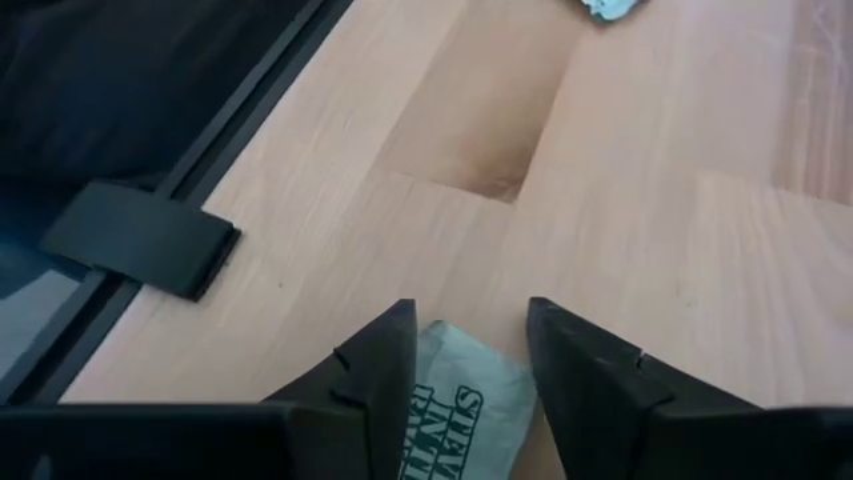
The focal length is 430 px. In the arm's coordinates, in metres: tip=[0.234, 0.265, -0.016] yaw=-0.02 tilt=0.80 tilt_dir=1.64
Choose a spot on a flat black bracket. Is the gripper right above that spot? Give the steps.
Flat black bracket: at (140, 240)
Spot straight below the gripper: (470, 314)
Error right in the picture ≈ -0.089 m
Error up in the picture ≈ 0.019 m
Picture right, in the arm's axes = (cos(yaw), sin(yaw)) = (cos(-0.02), sin(-0.02)) = (1.000, -0.020)
Picture up, in the arm's axes = (-sin(yaw), cos(yaw)) = (0.020, 1.000)
Move = error right × picture right + error up × picture up = -0.089 × (1.000, -0.020) + 0.019 × (0.020, 1.000) = (-0.089, 0.021) m
Target = tip + move = (0.234, 0.265) + (-0.089, 0.021) = (0.145, 0.286) m
Length of the move = √((-0.089)² + 0.021²) = 0.091 m
Lined up (within 0.02 m)? 0.091 ≥ 0.02, so no
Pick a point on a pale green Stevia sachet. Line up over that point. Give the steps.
Pale green Stevia sachet: at (460, 400)
Spot straight below the gripper: (470, 314)
Error right in the picture ≈ -0.004 m
Error up in the picture ≈ -0.021 m
Picture right, in the arm's axes = (cos(yaw), sin(yaw)) = (cos(-0.02), sin(-0.02)) = (1.000, -0.020)
Picture up, in the arm's axes = (-sin(yaw), cos(yaw)) = (0.020, 1.000)
Move = error right × picture right + error up × picture up = -0.004 × (1.000, -0.020) + (-0.021) × (0.020, 1.000) = (-0.004, -0.021) m
Target = tip + move = (0.234, 0.265) + (-0.004, -0.021) = (0.230, 0.244) m
Length of the move = √((-0.004)² + (-0.021)²) = 0.021 m
Lined up before the move (within 0.02 m)? 0.021 ≥ 0.02, so no
